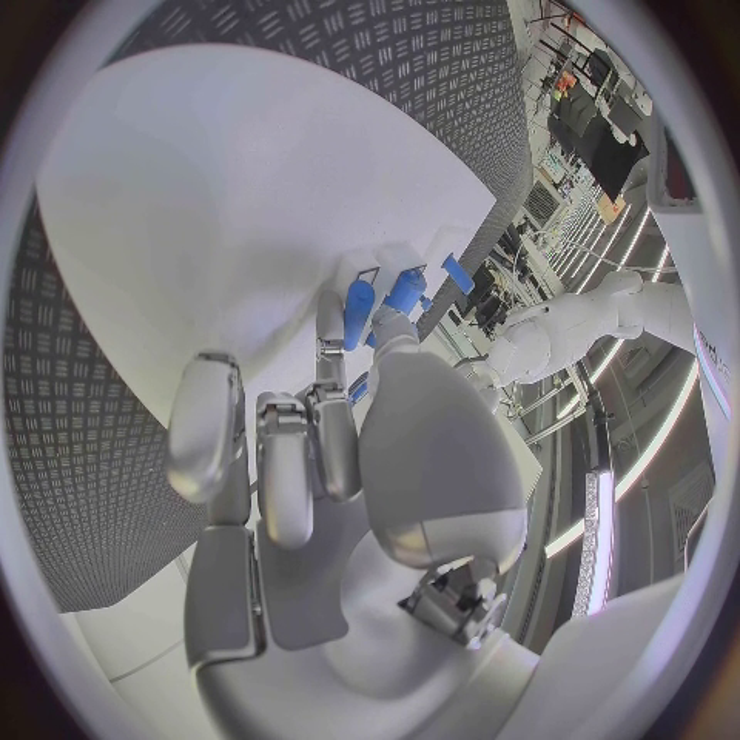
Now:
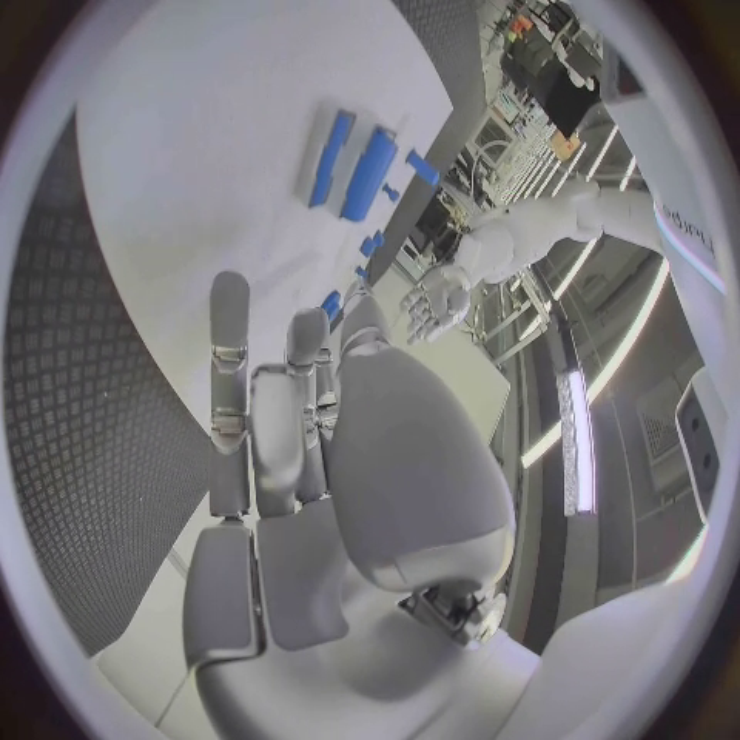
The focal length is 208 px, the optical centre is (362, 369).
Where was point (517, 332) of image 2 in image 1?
[556, 409]
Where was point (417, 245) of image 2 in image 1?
[460, 310]
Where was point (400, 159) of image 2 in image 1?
[433, 269]
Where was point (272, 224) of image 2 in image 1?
[298, 357]
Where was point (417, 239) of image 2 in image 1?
[461, 304]
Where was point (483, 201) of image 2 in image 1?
[526, 279]
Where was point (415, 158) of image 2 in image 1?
[450, 262]
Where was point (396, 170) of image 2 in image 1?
[431, 277]
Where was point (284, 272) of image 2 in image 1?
[312, 380]
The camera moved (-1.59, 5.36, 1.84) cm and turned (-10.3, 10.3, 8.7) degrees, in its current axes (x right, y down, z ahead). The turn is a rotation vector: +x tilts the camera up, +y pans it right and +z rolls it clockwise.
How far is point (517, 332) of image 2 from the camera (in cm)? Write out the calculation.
In image 1: (556, 409)
Lens distortion: too large to triangulate
Depth by eye ≈ 207.9 cm
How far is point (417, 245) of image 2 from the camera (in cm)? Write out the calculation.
In image 1: (460, 310)
Lens distortion: too large to triangulate
Depth by eye ≈ 182.9 cm
